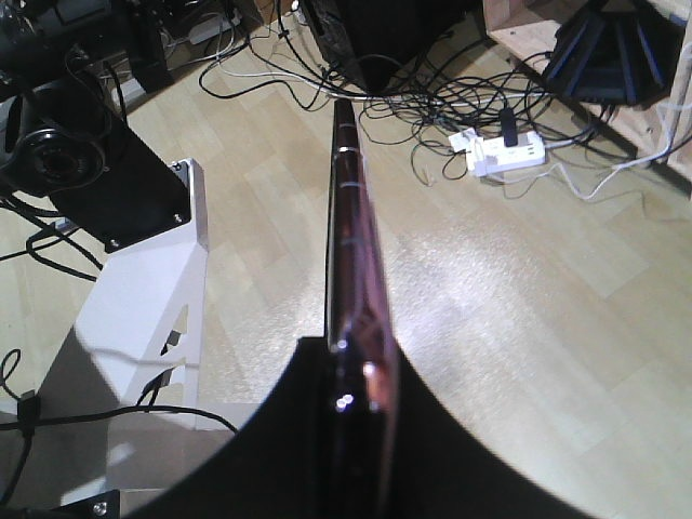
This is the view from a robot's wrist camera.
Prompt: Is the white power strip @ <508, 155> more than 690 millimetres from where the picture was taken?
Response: yes

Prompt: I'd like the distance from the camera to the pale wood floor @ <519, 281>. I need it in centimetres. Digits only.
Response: 123.8

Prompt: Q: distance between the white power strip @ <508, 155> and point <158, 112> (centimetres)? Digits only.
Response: 120.4

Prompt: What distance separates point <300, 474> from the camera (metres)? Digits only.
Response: 0.070

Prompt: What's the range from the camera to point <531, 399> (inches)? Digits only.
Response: 43.3

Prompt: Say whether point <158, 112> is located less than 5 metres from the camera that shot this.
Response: yes

